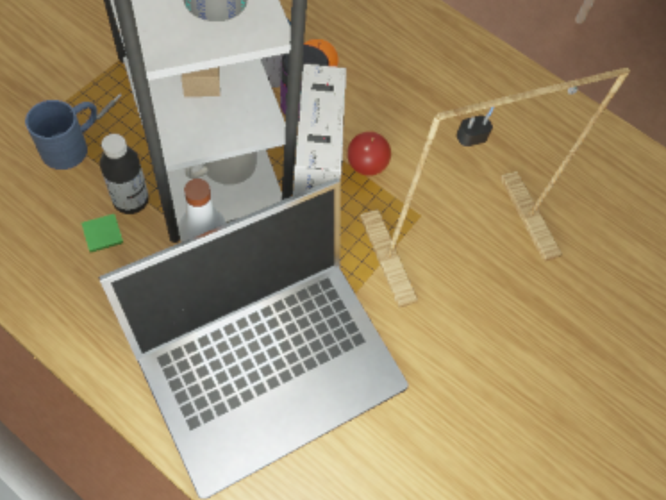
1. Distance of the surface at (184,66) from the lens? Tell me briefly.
Roughly 77.2 cm.
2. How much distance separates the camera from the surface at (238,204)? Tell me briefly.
About 110.8 cm.
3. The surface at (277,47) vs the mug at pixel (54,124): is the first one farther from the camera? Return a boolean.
false
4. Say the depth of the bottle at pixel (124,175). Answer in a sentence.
It's about 100.7 cm away.
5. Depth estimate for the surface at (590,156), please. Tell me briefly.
Approximately 122.5 cm.
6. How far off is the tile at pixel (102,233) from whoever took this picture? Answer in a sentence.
I'd estimate 107.3 cm.
